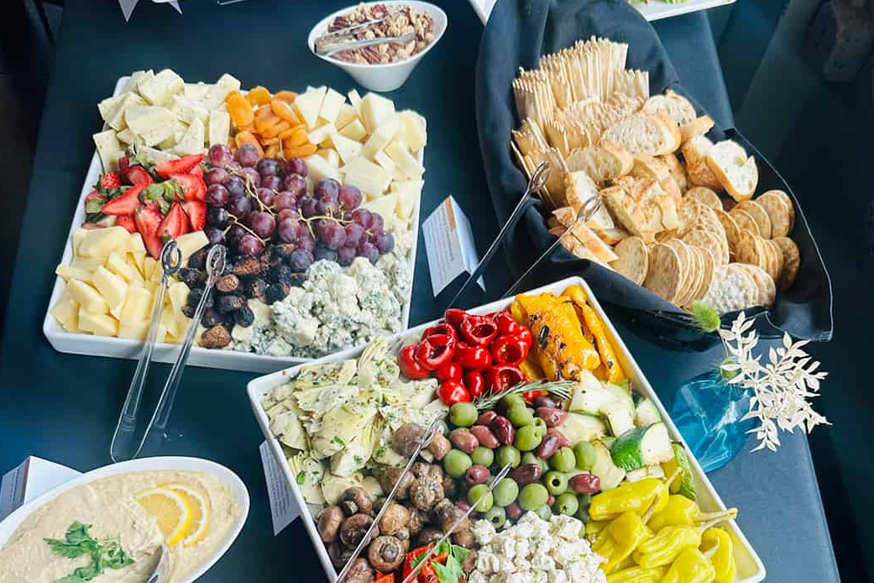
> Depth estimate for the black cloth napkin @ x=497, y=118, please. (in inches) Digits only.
46.2
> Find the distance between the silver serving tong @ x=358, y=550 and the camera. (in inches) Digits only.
36.4
